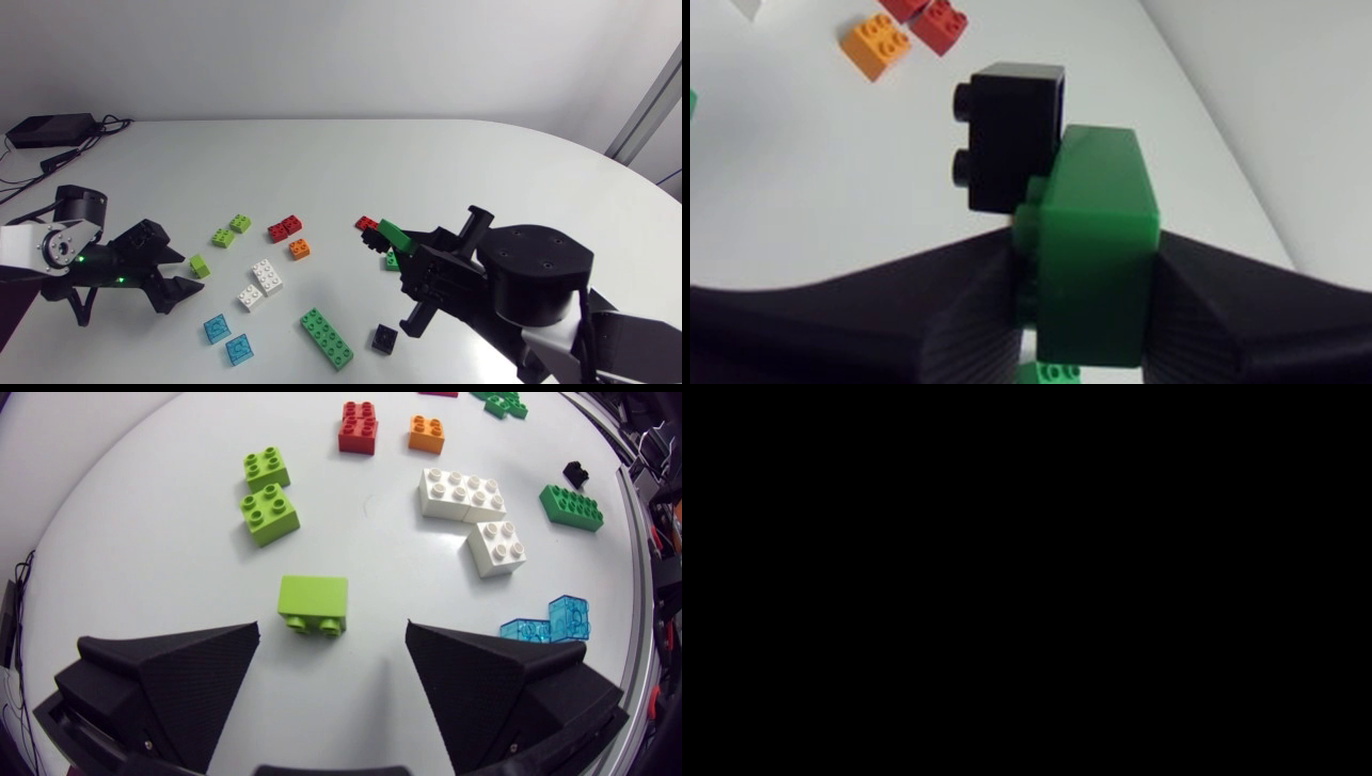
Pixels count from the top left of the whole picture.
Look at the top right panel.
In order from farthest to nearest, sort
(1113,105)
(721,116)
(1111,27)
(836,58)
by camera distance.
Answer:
(1111,27) → (1113,105) → (836,58) → (721,116)

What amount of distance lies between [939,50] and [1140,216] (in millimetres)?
297

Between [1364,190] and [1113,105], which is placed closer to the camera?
[1113,105]

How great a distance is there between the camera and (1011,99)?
0.341 ft

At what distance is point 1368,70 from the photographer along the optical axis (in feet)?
1.832

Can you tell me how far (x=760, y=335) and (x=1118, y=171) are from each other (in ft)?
0.242

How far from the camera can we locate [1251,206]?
0.648 m

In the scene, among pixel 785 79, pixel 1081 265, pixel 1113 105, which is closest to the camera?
pixel 1081 265

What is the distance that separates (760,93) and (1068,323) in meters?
0.220

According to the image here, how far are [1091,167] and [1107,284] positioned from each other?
0.029 metres

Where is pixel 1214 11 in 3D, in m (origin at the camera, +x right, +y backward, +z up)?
(0.277, -0.679, 0.268)

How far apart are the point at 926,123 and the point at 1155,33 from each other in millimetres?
513

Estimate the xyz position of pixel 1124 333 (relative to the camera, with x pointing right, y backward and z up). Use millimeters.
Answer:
(16, -84, -25)

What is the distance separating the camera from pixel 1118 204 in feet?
0.267

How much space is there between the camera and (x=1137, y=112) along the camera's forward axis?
0.531 meters

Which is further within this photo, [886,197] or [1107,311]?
[886,197]

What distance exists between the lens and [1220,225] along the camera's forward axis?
546 millimetres

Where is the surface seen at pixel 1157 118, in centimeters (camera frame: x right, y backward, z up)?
(14.7, -56.0, 8.4)

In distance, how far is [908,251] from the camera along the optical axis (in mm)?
258

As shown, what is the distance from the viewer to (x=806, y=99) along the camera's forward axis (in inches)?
9.87

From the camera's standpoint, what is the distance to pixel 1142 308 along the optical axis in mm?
81

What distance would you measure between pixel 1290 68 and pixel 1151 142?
0.961 feet

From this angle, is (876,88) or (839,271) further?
(876,88)
